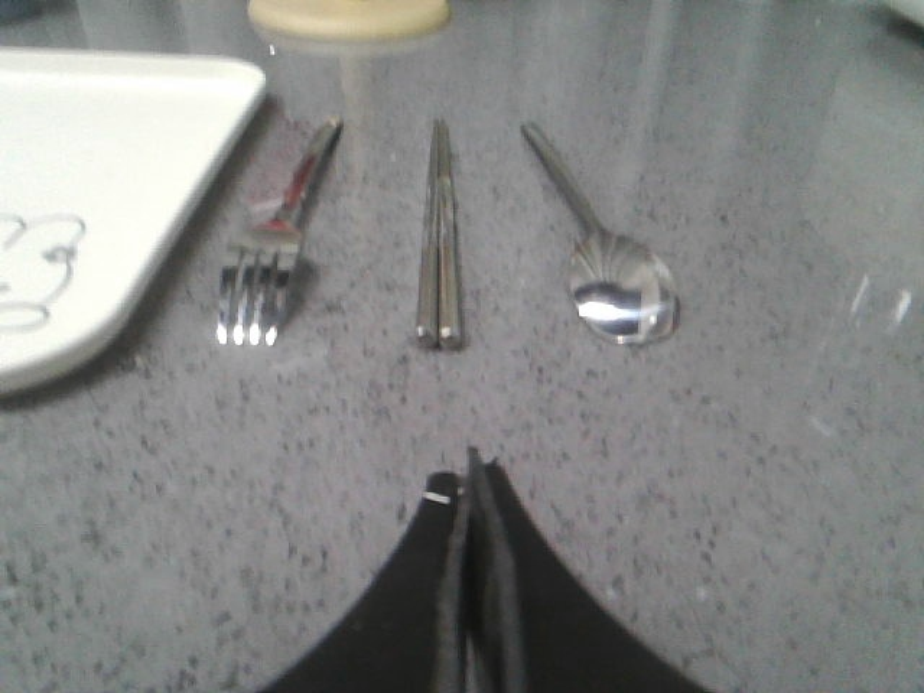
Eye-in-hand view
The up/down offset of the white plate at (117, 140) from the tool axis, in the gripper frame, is 0.036 meters up.
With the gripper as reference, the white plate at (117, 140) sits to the left.
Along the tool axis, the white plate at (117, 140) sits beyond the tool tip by 0.242 meters.
